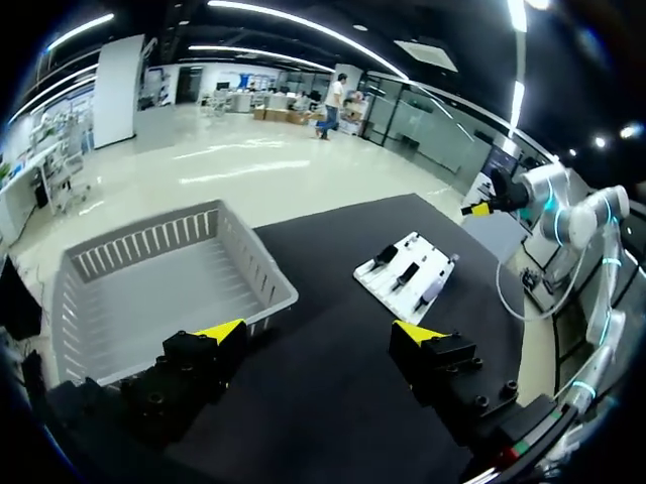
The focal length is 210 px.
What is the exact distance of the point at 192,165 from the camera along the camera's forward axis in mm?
2241

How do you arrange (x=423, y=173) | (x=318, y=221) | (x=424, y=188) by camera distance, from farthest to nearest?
(x=423, y=173) → (x=424, y=188) → (x=318, y=221)

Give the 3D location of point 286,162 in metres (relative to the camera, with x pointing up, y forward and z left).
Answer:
(1.166, 2.802, 0.560)

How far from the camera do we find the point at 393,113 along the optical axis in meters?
4.619

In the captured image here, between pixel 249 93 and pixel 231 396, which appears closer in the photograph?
pixel 231 396

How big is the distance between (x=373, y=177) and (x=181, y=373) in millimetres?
3316

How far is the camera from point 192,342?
0.228 feet

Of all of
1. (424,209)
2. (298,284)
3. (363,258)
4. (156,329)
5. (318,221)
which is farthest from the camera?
(424,209)

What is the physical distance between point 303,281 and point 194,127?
5.153 m

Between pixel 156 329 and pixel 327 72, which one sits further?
pixel 327 72

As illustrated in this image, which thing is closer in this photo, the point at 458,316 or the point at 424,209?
the point at 458,316

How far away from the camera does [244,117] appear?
4.859 meters

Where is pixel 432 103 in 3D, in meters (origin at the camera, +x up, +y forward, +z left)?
(3.442, 3.810, -2.574)

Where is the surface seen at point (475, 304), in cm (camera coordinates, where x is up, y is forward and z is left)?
(-14.4, 41.5, -36.9)

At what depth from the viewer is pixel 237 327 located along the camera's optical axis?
0.326ft

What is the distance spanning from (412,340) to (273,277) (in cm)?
20.7

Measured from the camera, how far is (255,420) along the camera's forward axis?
6.60 inches

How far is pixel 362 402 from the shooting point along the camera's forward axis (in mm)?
213

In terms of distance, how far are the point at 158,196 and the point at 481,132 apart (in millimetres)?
5688

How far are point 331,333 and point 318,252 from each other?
17.3cm

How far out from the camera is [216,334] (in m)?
0.084

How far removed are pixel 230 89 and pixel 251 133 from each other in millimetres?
2953

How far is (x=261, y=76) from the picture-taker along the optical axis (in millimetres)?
4775
